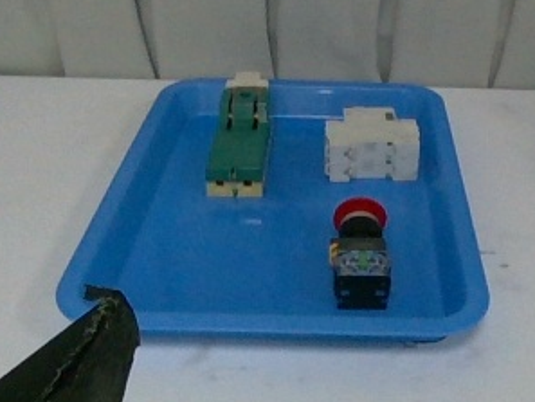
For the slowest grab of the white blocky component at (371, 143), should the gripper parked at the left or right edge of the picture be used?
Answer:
left
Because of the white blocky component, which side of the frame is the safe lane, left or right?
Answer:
left
